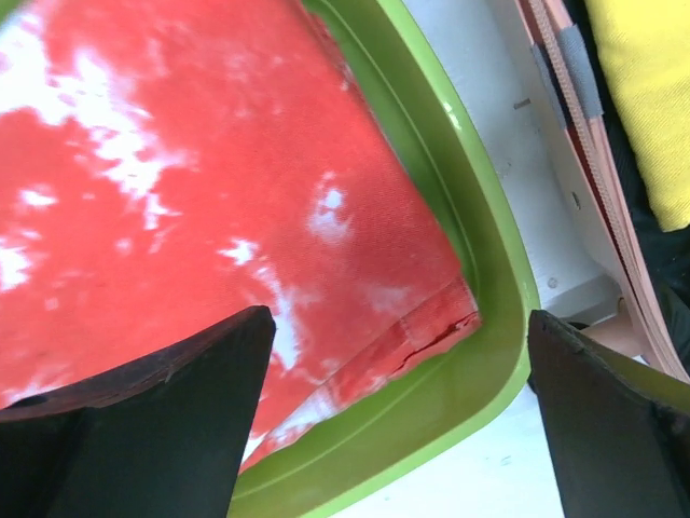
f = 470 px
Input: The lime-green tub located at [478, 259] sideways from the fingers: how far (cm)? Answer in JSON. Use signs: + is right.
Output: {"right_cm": 3.8}
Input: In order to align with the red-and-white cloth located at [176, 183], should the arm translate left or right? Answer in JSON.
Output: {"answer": "left"}
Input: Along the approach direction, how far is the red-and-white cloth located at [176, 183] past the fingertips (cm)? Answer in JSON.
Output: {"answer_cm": 7.8}
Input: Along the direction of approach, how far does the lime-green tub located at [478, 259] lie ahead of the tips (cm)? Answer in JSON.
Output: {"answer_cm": 7.7}
